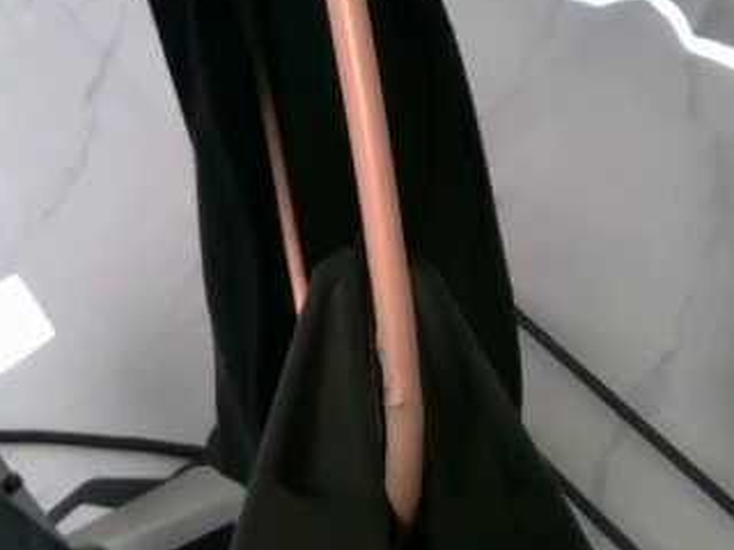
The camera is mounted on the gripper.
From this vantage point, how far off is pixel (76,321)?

1.17 meters.

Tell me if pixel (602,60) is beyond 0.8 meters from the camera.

Yes.

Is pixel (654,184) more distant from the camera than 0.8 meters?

Yes.

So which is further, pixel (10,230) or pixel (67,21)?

Pixel (67,21).

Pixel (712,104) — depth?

1.29 meters.

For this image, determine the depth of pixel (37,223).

1.25 meters.

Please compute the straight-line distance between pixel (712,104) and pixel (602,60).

0.20 meters.

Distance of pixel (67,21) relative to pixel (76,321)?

0.66 meters.

